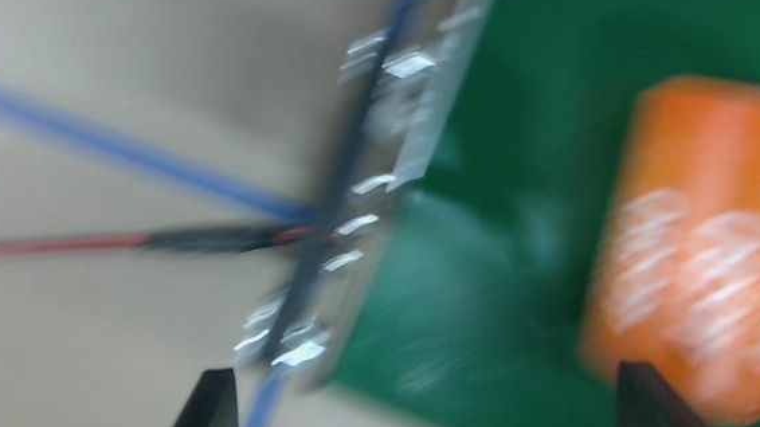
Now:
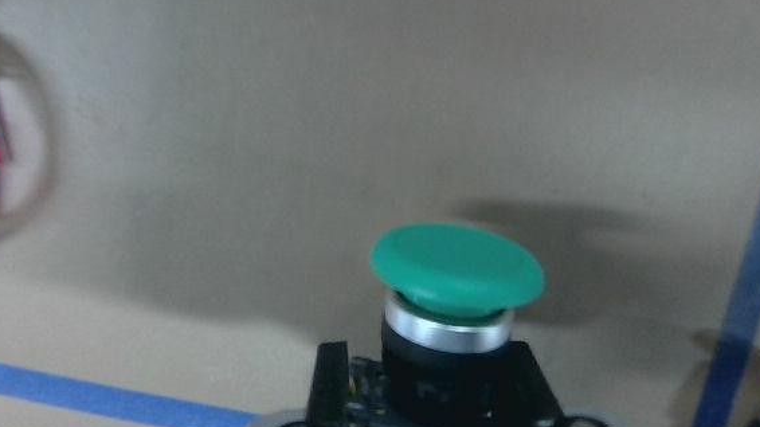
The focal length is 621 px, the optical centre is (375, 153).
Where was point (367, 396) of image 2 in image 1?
moved
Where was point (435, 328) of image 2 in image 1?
out of view
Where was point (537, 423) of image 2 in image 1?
on the gripper
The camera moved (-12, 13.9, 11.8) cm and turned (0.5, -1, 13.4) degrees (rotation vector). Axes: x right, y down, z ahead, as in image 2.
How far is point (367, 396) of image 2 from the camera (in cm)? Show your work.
In image 1: it moved, so can't triangulate
Depth ≈ 13.9 cm
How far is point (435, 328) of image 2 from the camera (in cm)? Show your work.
In image 1: out of view, so can't triangulate
Depth ≈ 13.6 cm
